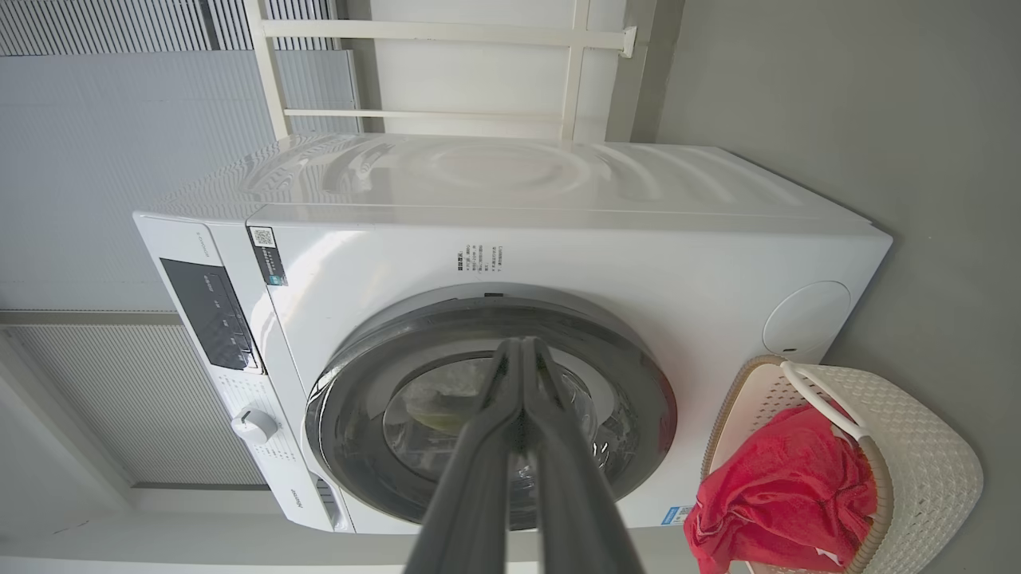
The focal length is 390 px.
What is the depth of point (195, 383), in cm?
133.8
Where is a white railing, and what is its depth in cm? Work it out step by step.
Pixel: (579, 38)
Edges: (259, 70), (581, 70)
Apparent span = 581 − 259 = 322 px
Physical span ≈ 70.4 cm
Distance from the camera = focal length × physical span ÷ apparent span = 390 × 70.4 ÷ 322 = 85.3 cm
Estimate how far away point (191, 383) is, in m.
1.337
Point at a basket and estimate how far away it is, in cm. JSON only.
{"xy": [923, 461], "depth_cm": 29.0}
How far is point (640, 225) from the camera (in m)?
0.372
